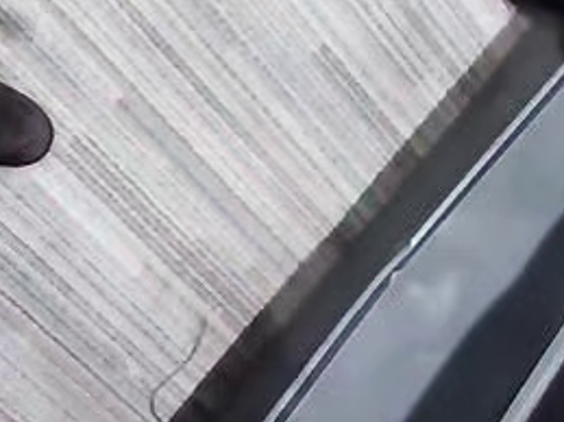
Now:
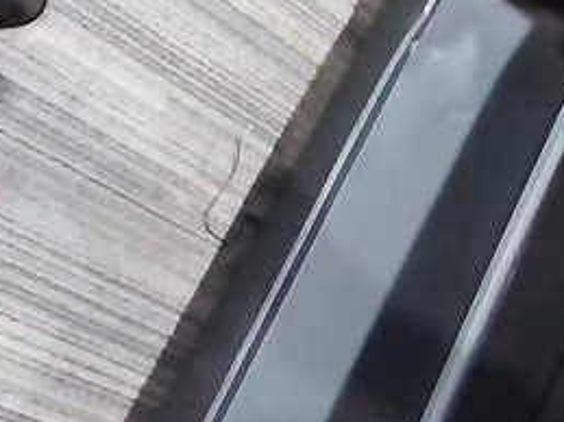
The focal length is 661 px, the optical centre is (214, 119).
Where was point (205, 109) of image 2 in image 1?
[179, 283]
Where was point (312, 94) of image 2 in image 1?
[289, 290]
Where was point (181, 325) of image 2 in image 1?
out of view
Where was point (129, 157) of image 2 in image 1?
[91, 317]
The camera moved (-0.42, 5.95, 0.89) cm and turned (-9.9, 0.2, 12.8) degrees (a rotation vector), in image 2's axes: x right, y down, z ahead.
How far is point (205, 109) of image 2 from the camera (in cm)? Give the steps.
In image 1: (179, 283)
Lens distortion: small
Corrected for the turn = (179, 283) rotated by (9.9, -0.2, -12.8) degrees = (201, 170)
Shift in y = 170 - 109 = 61 px
Pixels from centre = 170 - 119 = 51 px
Depth = (focal length · move down - pixels from centre · move ahead) / shift = (661 · 5.95 - 51 · 0.89) / 61 = (3932.95 - 45.39) / 61 = 3887.56 / 61 = 63.7 cm
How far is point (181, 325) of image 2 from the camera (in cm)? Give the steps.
In image 1: out of view, so can't triangulate
Depth by eye ≈ 64.6 cm
